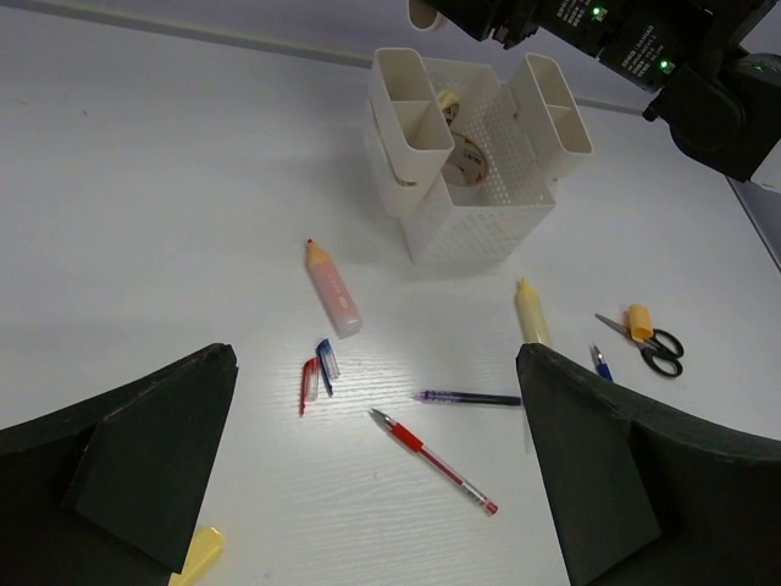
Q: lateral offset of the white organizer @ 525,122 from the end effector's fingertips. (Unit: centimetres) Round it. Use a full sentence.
Relative to the jaws, the side-to-side position of the white organizer @ 525,122 is 14 cm to the right.

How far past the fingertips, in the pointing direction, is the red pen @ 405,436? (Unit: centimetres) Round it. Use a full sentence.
Moving straight along its axis, the tool tip reaches the level of the red pen @ 405,436 after 8 cm.

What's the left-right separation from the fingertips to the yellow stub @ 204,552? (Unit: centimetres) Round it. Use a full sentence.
Taken left-right from the claw, the yellow stub @ 204,552 is located 12 cm to the left.

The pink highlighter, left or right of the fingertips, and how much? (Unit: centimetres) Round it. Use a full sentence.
The horizontal offset in the image from the tool tip to the pink highlighter is 4 cm to the left.

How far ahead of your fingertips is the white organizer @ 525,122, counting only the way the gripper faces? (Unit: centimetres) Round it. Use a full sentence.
Looking down the gripper's axis, the fingertips are behind the white organizer @ 525,122 by 37 cm.

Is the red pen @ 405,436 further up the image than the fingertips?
No.

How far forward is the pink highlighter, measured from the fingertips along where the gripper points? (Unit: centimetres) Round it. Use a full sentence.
The gripper's remaining advance to be level with the pink highlighter is 19 cm.

